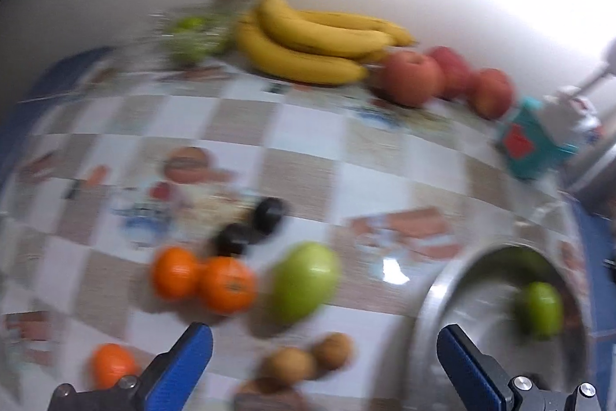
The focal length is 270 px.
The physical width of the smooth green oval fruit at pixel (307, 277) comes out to 47 mm.
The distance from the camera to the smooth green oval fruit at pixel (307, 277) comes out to 152 mm.
